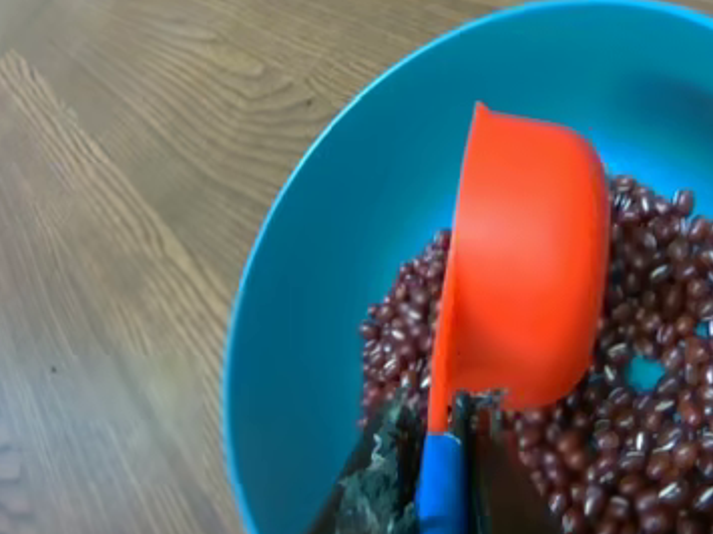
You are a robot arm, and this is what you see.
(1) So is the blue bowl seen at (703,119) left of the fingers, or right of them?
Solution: It's right for the blue bowl seen at (703,119).
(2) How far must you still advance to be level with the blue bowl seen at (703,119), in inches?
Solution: I'd say 4.1in.
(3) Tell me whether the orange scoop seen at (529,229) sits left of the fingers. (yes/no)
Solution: no
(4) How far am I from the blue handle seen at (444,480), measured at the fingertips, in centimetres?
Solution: Roughly 2.4cm.
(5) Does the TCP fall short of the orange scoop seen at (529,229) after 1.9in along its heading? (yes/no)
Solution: no
